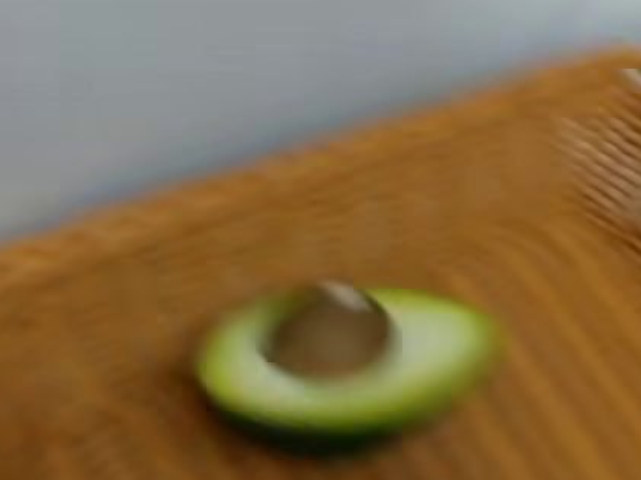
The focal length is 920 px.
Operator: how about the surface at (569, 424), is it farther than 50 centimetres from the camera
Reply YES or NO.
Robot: NO
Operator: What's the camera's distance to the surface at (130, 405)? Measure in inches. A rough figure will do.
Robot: approximately 14 inches
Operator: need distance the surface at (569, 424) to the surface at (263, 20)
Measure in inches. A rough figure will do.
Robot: approximately 8 inches
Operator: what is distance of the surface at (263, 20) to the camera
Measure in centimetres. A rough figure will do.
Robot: approximately 33 centimetres
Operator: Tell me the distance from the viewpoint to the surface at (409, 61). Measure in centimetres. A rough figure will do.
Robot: approximately 39 centimetres
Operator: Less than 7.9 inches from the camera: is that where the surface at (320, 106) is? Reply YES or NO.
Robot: NO
